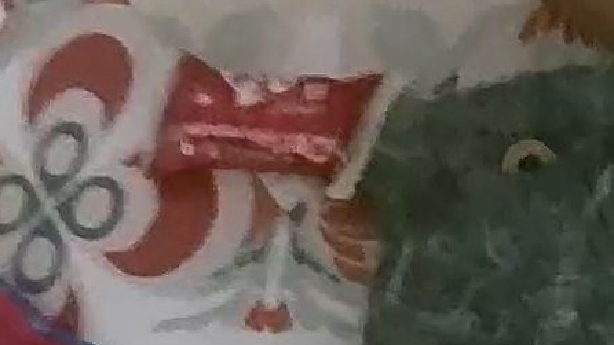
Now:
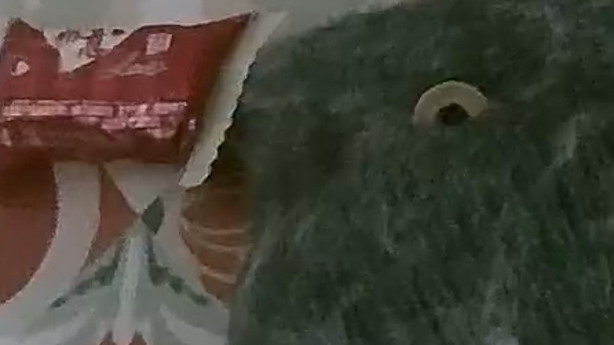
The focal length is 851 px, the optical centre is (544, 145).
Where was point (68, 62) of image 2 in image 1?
[243, 98]
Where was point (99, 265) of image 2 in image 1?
[252, 248]
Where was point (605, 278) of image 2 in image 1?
out of view
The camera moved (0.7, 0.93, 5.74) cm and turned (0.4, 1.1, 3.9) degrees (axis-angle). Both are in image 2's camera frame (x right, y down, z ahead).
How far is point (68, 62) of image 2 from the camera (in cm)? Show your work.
Match in image 1: (243, 98)
Lens distortion: too large to triangulate
Depth by eye ≈ 12.5 cm
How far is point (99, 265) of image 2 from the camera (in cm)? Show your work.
Match in image 1: (252, 248)
Lens distortion: too large to triangulate
Depth by eye ≈ 13.3 cm
